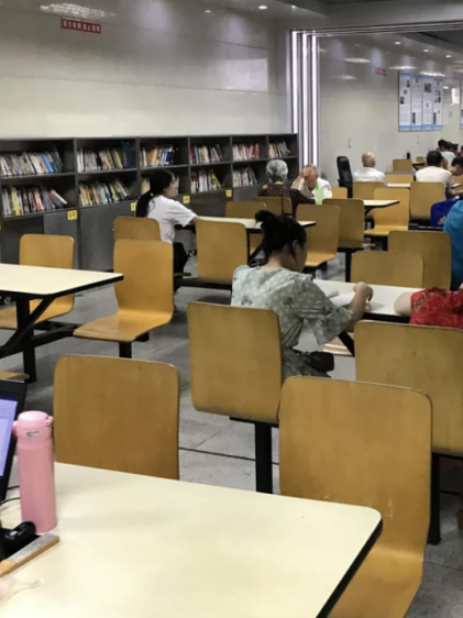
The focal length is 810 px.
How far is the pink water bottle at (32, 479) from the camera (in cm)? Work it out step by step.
Edge pixels: (33, 410), (38, 533)
Real span ≈ 26.4 cm
Apparent span = √((38 - 33)² + (533 - 410)²) = 123 px
Depth = focal length · real span / apparent span = 810 · 26.4 / 123 = 173.9 cm
